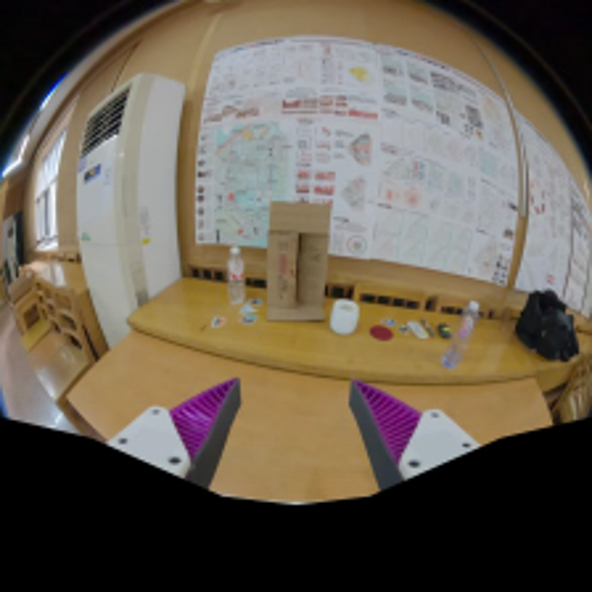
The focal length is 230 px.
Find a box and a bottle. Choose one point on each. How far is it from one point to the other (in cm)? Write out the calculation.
Box: at (299, 233), depth ≈ 83.1 cm
Bottle: at (469, 318), depth ≈ 52.9 cm
Difference in the image plane ≈ 56.9 cm
Depth difference = 83.1 − 52.9 = 30.2 cm
Distance = √(difference in the image plane² + depth difference²) = √(56.9² + 30.2²) = 64.4 cm
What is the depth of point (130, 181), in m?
0.64
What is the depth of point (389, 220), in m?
0.88
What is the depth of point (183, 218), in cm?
104.7
